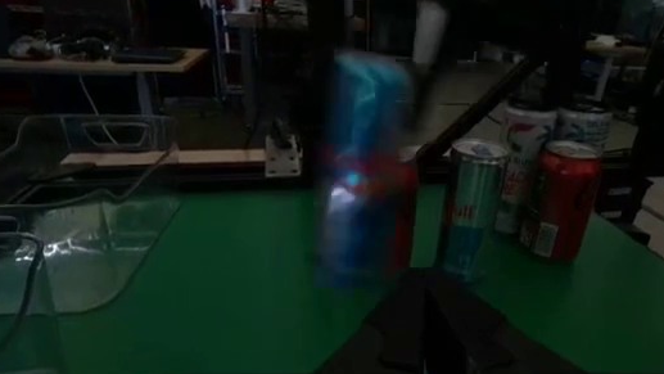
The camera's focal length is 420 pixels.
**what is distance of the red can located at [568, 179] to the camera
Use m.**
0.414 m

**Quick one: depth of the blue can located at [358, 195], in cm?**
23.0 cm

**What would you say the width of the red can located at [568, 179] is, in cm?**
6.2 cm

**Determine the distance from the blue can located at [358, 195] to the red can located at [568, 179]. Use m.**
0.274 m

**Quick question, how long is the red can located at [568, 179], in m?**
0.125 m

